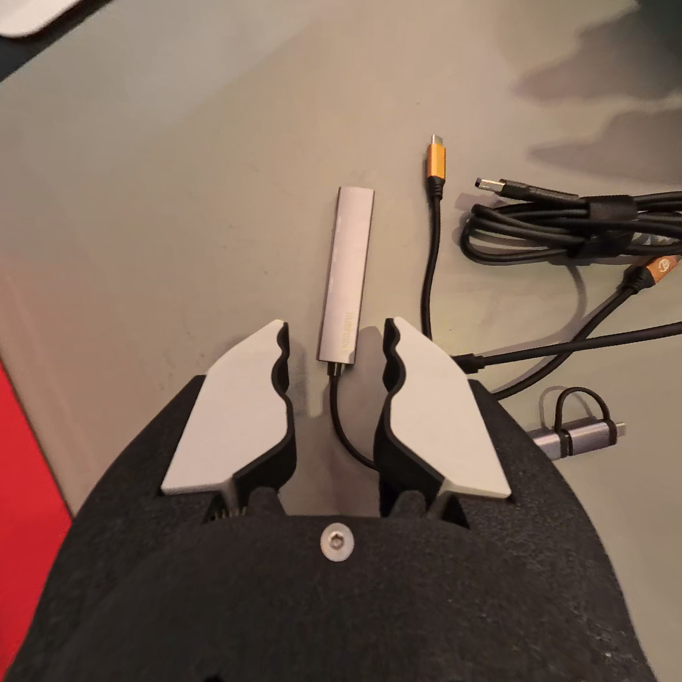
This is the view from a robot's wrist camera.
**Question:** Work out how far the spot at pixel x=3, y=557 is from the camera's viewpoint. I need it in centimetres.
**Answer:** Maybe 13.0 cm.

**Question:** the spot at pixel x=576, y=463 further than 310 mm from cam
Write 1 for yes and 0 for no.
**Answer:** 0

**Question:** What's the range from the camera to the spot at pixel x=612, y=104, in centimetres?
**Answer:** Its depth is about 17.7 cm.

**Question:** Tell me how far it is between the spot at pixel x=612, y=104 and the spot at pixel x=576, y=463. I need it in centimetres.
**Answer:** Best guess: 21.9 cm.

